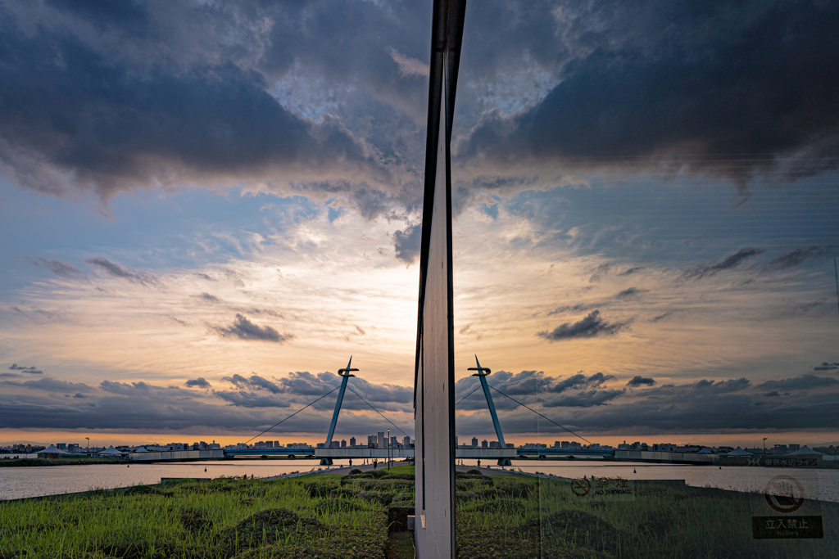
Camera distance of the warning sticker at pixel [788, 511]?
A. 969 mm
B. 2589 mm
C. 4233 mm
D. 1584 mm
D
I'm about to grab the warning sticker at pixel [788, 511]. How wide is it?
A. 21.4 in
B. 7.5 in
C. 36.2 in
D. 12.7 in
B
